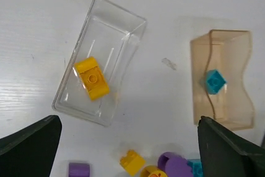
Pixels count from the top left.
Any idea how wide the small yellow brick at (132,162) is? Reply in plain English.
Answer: Around 3.2 centimetres, I'd say.
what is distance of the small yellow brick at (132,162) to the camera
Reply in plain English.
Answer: About 37.1 centimetres from the camera.
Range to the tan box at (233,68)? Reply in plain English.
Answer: Maybe 44.2 centimetres.
